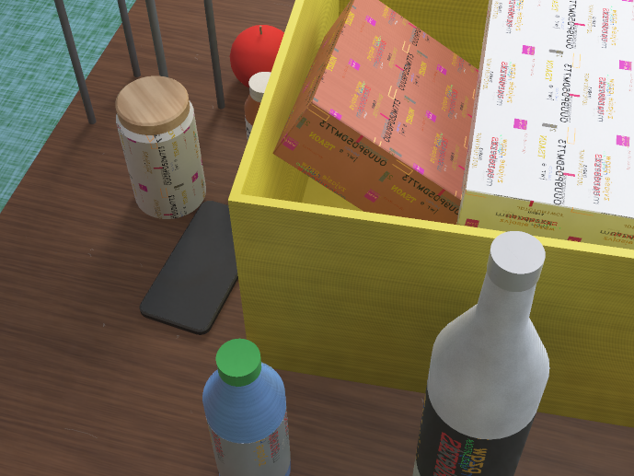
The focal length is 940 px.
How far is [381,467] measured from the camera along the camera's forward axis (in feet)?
2.491

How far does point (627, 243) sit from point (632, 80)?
13.7 centimetres

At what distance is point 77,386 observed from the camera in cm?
81.0

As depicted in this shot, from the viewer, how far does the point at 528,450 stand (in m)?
0.766

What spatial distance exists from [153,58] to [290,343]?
0.449m

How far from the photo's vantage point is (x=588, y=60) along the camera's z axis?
754 mm

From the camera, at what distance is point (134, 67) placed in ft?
3.431

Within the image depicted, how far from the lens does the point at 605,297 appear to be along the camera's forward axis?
0.651 meters

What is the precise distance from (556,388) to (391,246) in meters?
0.208

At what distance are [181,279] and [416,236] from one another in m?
0.304

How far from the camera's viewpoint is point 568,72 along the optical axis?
74.7 cm

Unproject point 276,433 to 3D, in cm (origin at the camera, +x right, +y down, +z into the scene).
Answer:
(-2.9, 14.1, 67.5)

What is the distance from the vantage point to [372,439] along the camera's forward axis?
77.5 centimetres

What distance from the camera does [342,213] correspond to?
64.1 cm

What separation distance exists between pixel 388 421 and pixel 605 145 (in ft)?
0.935

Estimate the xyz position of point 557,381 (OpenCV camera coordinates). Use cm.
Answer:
(19.2, 11.5, 74.6)

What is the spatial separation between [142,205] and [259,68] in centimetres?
19.9

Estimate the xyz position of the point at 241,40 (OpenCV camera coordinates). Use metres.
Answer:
(-0.081, -0.211, 1.001)
